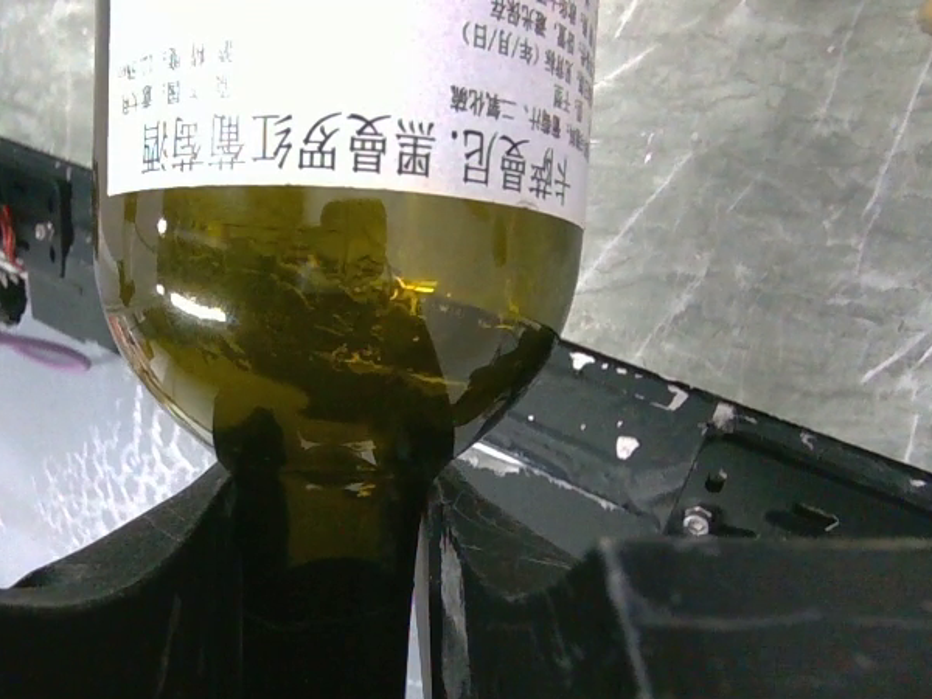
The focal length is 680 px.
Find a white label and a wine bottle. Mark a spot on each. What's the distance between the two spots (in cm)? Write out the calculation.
White label: at (418, 97), depth: about 7.2 cm
Wine bottle: at (345, 139), depth: about 7.2 cm
Offset across the image: about 0.9 cm
Depth offset = 7.2 - 7.2 = 0.0 cm
Distance = sqrt(offset across the image^2 + depth offset^2) = sqrt(0.9^2 + 0.0^2) = 0.9 cm
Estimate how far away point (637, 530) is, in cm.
29.3
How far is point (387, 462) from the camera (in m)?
0.086
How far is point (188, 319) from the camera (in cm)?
7.9
